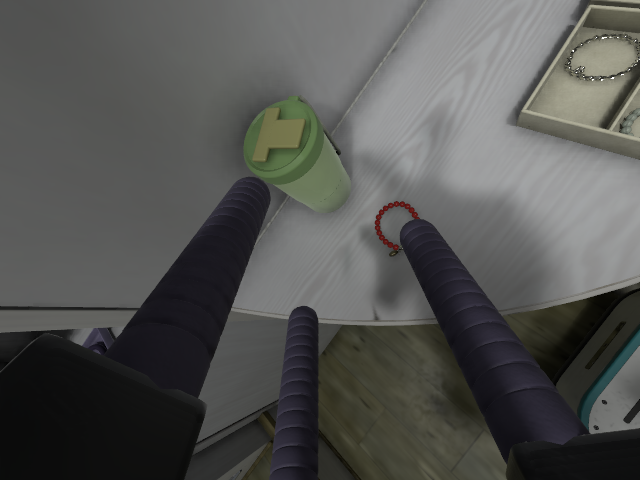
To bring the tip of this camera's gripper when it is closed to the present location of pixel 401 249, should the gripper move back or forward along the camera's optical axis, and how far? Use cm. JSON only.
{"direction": "forward", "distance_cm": 16.4}

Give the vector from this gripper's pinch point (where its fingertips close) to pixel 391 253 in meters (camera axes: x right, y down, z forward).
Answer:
(0.078, 0.011, 0.168)

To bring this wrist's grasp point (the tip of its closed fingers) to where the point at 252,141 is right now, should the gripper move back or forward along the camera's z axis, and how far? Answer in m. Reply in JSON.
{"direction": "forward", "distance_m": 0.121}

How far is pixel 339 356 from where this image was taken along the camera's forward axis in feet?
3.481

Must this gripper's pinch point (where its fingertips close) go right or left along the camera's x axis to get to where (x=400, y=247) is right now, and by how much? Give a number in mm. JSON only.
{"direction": "right", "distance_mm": 87}

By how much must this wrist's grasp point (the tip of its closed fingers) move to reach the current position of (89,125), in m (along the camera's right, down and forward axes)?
(-0.161, -0.083, 0.050)

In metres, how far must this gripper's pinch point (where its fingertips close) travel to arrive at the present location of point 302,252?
0.221

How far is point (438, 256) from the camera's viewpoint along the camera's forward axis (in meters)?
0.100

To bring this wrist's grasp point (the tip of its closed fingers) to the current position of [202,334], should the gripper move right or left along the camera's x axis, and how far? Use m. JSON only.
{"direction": "left", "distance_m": 0.024}

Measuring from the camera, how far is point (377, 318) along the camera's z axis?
30.4cm

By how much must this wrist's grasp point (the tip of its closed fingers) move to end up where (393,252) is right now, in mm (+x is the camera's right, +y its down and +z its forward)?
(80, 10, 168)

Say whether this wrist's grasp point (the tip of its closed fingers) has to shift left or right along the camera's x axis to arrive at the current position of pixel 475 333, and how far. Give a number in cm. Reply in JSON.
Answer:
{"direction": "right", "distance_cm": 3.8}

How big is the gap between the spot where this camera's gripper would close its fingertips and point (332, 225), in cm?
21.3

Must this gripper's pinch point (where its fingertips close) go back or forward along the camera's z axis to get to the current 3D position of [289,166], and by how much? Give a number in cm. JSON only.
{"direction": "forward", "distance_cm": 9.7}

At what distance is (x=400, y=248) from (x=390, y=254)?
0.013m

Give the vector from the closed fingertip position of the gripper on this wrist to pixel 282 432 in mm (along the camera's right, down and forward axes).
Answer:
(-16, 66, -40)

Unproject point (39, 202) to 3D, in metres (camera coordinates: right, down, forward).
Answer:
(-0.197, -0.026, 0.194)

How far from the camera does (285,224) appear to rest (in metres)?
0.381
